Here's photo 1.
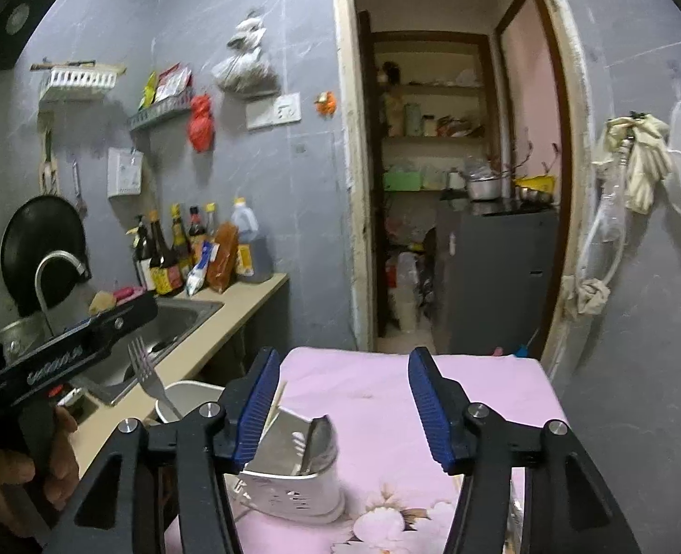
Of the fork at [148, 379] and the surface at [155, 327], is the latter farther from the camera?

yes

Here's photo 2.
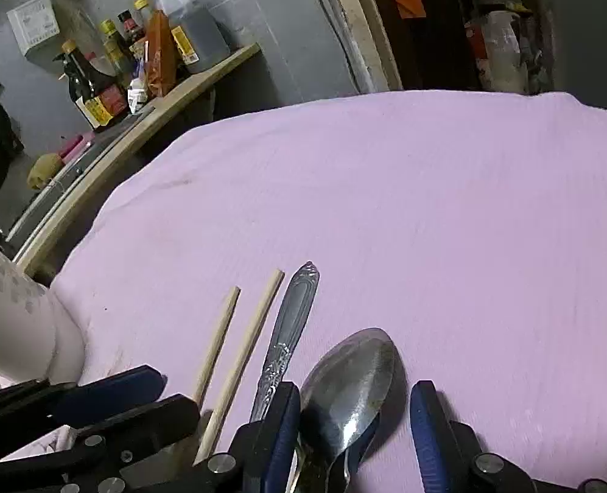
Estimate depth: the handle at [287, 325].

Roughly 16.1 cm from the viewpoint.

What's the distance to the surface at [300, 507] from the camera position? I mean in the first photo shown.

I'd say 20.4 cm.

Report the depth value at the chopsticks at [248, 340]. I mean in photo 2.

The camera is 16.4 cm from the chopsticks at [248, 340].

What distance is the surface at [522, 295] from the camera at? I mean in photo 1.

Approximately 113.3 cm.

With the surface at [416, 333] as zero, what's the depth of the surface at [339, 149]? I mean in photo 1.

About -110.5 cm.

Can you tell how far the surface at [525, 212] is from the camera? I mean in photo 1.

I'd say 103.3 cm.

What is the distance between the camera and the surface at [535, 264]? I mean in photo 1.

107.3 cm from the camera.

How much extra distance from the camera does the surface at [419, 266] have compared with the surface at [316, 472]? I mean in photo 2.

The surface at [419, 266] is farther by 5.0 cm.

